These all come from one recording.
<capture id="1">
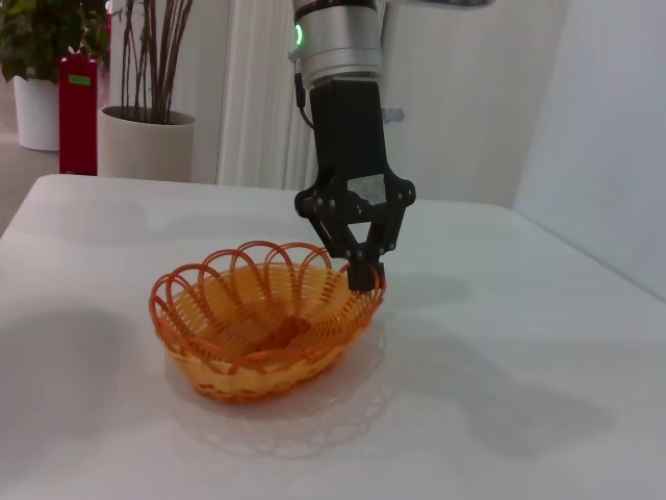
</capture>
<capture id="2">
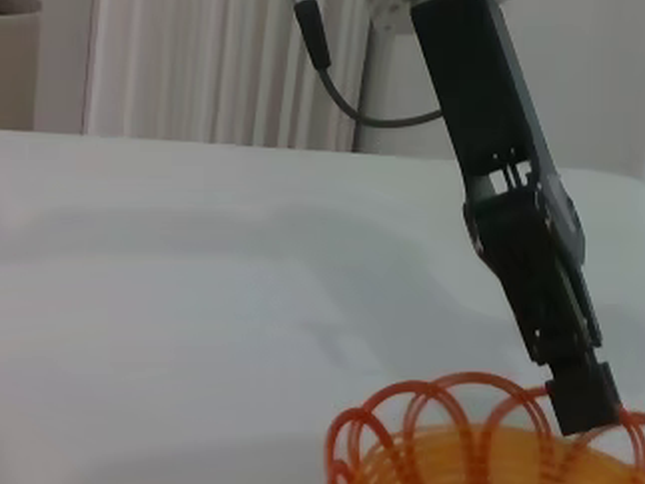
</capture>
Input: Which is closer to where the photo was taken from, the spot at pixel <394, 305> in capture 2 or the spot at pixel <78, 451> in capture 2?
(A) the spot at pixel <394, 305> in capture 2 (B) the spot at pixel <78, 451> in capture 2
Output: B
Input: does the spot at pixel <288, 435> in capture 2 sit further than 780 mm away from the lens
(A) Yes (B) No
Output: B
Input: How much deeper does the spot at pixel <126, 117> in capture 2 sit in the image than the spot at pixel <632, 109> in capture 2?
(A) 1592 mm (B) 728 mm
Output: B
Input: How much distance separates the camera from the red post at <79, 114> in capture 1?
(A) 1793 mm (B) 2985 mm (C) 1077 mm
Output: B
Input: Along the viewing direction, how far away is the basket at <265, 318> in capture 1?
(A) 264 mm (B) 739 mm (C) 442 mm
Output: C
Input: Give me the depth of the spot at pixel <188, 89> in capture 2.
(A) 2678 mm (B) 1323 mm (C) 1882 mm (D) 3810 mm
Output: C
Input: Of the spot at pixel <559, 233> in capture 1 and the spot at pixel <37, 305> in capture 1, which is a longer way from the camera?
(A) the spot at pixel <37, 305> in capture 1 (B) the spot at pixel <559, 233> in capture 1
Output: B
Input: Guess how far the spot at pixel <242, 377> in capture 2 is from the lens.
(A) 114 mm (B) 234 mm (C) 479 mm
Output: C
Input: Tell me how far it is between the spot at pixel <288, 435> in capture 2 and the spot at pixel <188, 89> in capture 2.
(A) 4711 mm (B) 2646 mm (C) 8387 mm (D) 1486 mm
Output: D
